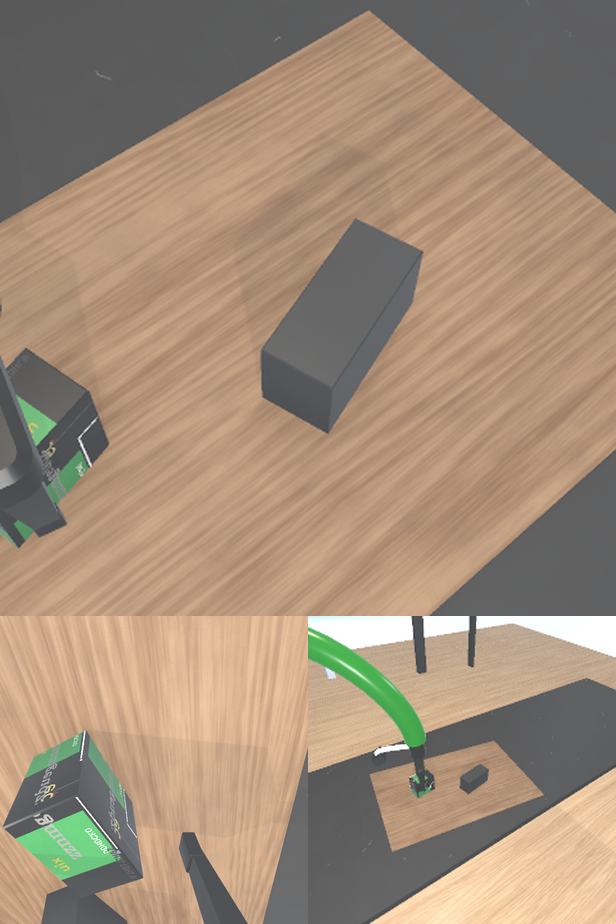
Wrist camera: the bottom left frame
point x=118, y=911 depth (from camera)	10.7 inches
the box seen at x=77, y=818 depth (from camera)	4.1 inches
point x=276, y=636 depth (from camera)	5.5 inches
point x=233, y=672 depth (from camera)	5.8 inches
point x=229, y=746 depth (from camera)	6.8 inches
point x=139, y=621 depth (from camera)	4.8 inches
